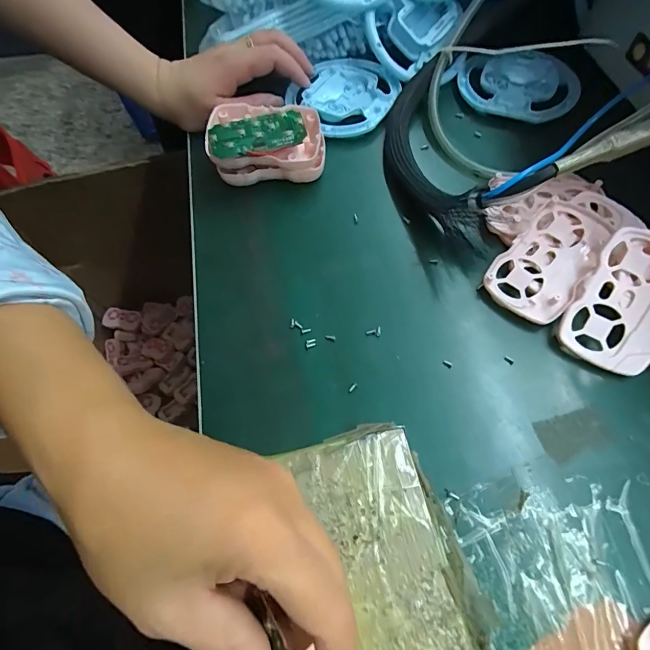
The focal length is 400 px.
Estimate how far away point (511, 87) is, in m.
0.355
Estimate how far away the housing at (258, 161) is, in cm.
33.3
